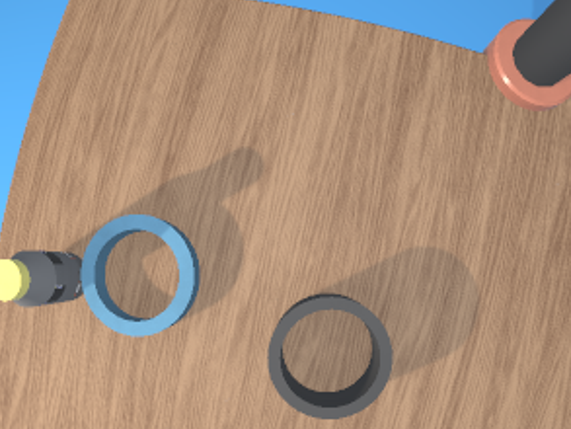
The spot at pixel (141, 184) appears at a camera distance of 17 inches.
The actual distance between the bottle at (38, 277) and the spot at pixel (474, 123) is close to 15 inches.
From the lens, the bottle at (38, 277) is about 13 inches away.
The distance from the camera to the spot at pixel (394, 123) is 17 inches.
Seen from the camera, the spot at pixel (28, 416) lies at a depth of 16 inches.
Straight-line distance, the spot at pixel (476, 369) to the spot at pixel (527, 305): 3 inches.
The 3D distance between the spot at pixel (28, 416) and the spot at pixel (394, 123) comes to 17 inches.
From where the picture was taken, the spot at pixel (347, 342) is about 16 inches away.
